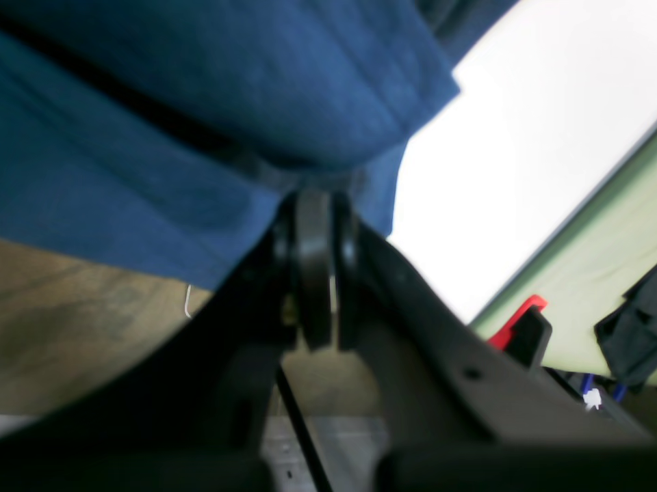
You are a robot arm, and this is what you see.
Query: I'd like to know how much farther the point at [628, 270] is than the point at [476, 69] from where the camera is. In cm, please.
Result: 22.4 cm.
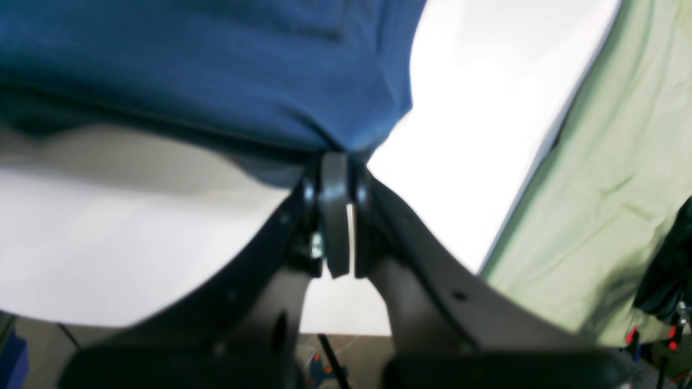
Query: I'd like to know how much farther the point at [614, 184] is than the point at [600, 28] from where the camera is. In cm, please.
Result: 9.1 cm.
